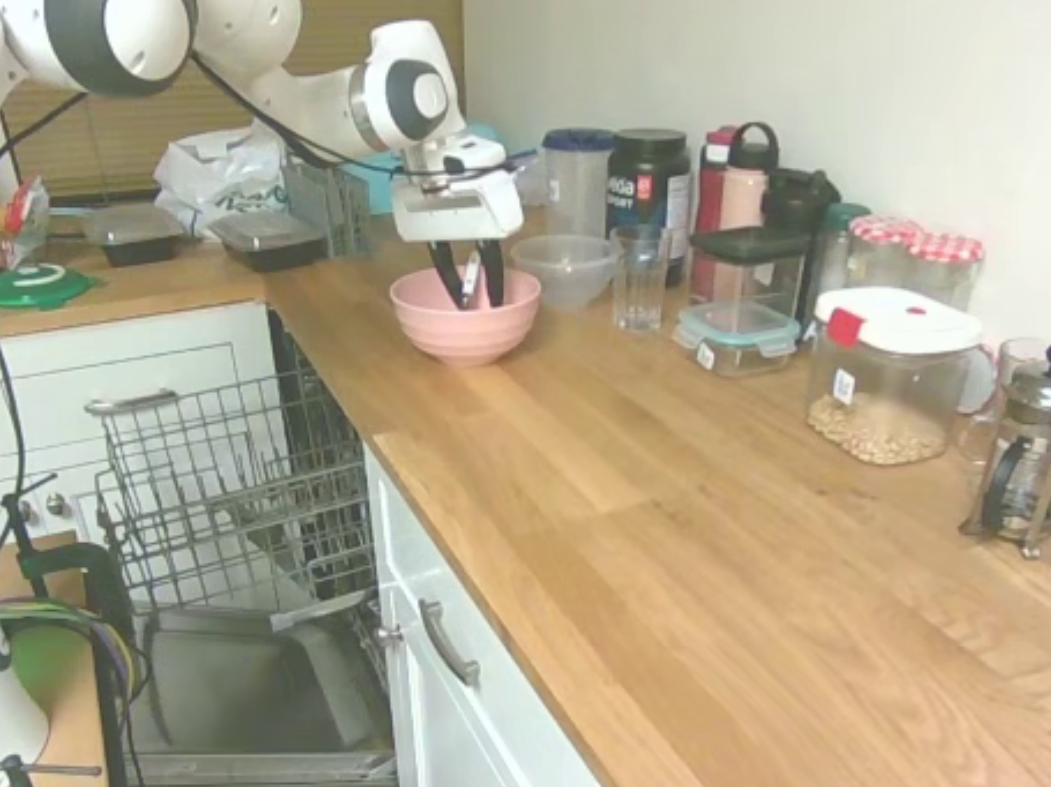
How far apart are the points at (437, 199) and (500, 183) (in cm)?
10.2
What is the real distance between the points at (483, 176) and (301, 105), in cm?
21.4
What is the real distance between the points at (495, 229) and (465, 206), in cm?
5.1
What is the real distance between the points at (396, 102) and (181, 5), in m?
0.33
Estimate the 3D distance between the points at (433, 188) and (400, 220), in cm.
10.0
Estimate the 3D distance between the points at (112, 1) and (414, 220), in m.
0.58
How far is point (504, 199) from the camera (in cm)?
104.9
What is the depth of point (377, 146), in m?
0.98
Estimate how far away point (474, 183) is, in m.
1.04
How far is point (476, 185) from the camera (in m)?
1.04
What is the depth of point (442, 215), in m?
1.11
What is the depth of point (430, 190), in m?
1.08
